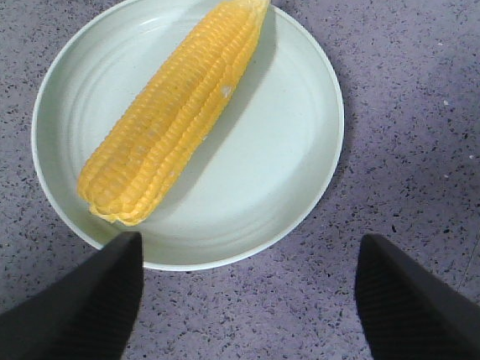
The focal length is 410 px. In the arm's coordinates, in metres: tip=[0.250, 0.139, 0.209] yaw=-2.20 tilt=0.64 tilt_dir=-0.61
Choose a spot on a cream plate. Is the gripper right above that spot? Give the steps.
Cream plate: pixel (259, 173)
Spot straight below the gripper: (251, 268)
Error right in the picture ≈ 0.004 m
Error up in the picture ≈ 0.060 m
Picture right, in the arm's axes = (cos(yaw), sin(yaw)) = (cos(-2.20), sin(-2.20)) = (-0.589, -0.808)
Picture up, in the arm's axes = (-sin(yaw), cos(yaw)) = (0.808, -0.589)
Move = error right · picture right + error up · picture up = 0.004 · (-0.589, -0.808) + 0.060 · (0.808, -0.589) = (0.046, -0.039) m
New position = tip + move = (0.250, 0.139) + (0.046, -0.039) = (0.296, 0.100) m
Distance to move = √(0.046² + (-0.039)²) = 0.060 m
Lined up (within 0.02 m)? 0.060 ≥ 0.02, so no
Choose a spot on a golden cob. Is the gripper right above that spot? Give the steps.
Golden cob: pixel (127, 176)
Spot straight below the gripper: (251, 268)
Error right in the picture ≈ -0.068 m
Error up in the picture ≈ 0.047 m
Picture right, in the arm's axes = (cos(yaw), sin(yaw)) = (cos(-2.20), sin(-2.20)) = (-0.589, -0.808)
Picture up, in the arm's axes = (-sin(yaw), cos(yaw)) = (0.808, -0.589)
Move = error right · picture right + error up · picture up = -0.068 · (-0.589, -0.808) + 0.047 · (0.808, -0.589) = (0.078, 0.027) m
New position = tip + move = (0.250, 0.139) + (0.078, 0.027) = (0.328, 0.166) m
Distance to move = √(0.078² + 0.027²) = 0.083 m
Lined up (within 0.02 m)? 0.083 ≥ 0.02, so no
